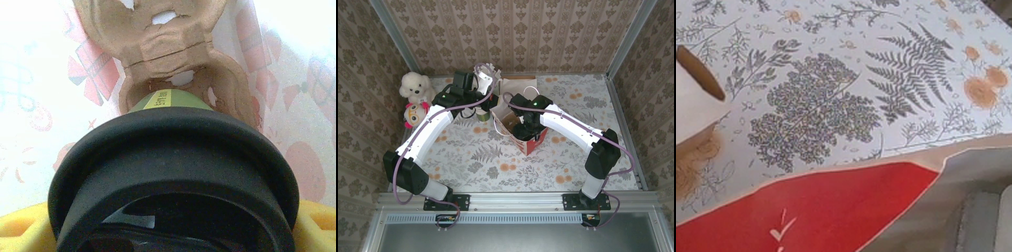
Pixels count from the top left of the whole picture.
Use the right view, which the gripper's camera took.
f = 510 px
Question: I wonder if point (731, 165) is further away from the camera than point (983, 24).
1: Yes
2: No
Answer: 2

Question: Give the 3D distance separating point (906, 25) and point (979, 181).
1: 0.903 meters
2: 0.465 meters
Answer: 2

Question: How far away from the viewer does point (911, 25) sit?
1: 1.286 meters
2: 0.621 meters
Answer: 2

Question: I want to know how far point (906, 25) is from the camera.
1: 1.035 meters
2: 0.616 meters
Answer: 2

Question: What's the camera depth reading for point (740, 34)?
1: 0.778 meters
2: 0.503 meters
3: 1.202 meters
4: 1.857 meters
Answer: 2

Question: Which lies at the greater depth: point (979, 181) or point (832, 125)?
1: point (832, 125)
2: point (979, 181)
Answer: 1

